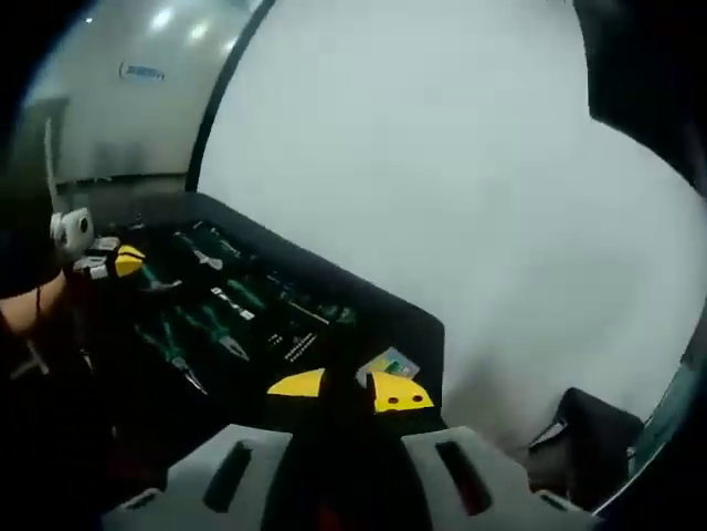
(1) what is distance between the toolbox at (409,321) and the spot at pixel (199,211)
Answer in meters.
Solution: Around 0.775 meters
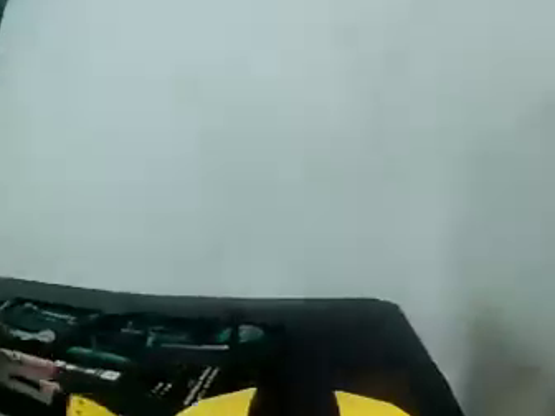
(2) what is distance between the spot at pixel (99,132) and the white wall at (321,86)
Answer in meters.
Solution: Around 0.530 meters
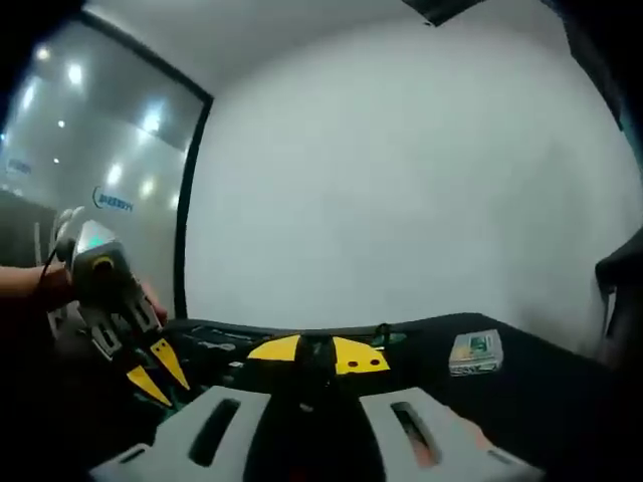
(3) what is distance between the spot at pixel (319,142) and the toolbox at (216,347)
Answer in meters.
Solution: Around 0.755 meters
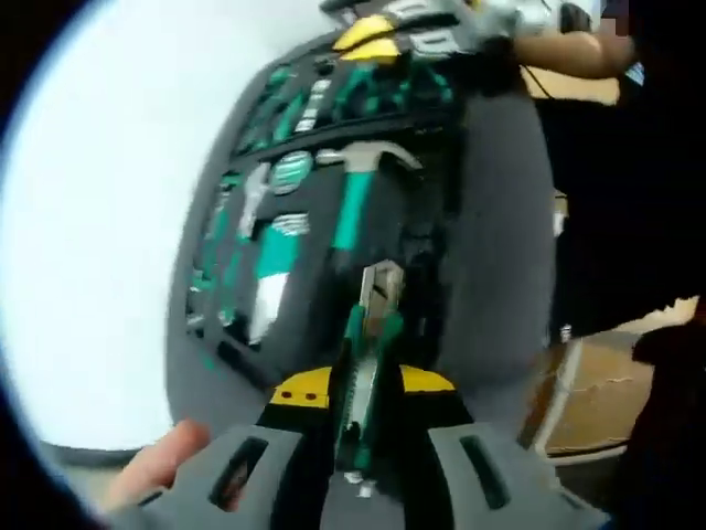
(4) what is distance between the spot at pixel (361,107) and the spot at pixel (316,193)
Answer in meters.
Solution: Around 0.111 meters
